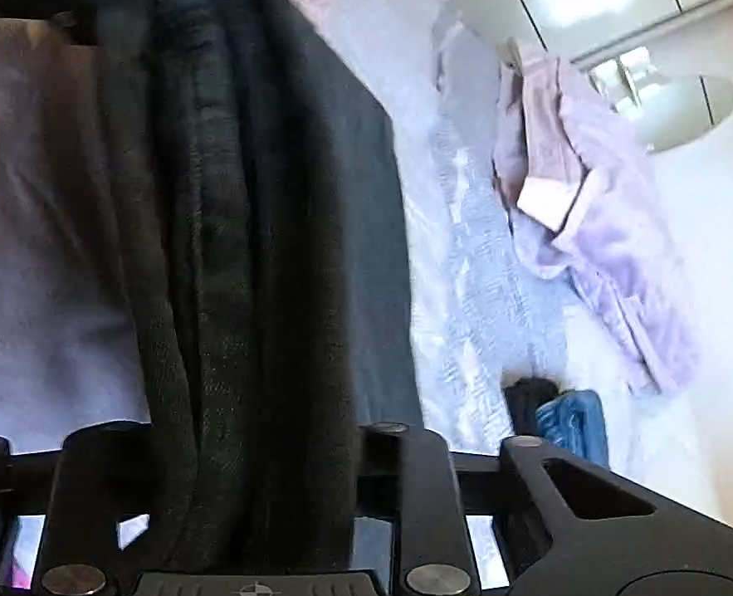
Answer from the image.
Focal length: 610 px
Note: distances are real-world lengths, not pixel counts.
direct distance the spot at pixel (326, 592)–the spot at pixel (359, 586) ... 0.004 meters.
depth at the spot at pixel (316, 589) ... 0.061 meters.
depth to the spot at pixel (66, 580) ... 0.056 meters.
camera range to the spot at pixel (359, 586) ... 0.062 meters.
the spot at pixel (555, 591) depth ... 0.059 meters.
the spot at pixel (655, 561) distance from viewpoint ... 0.062 meters.
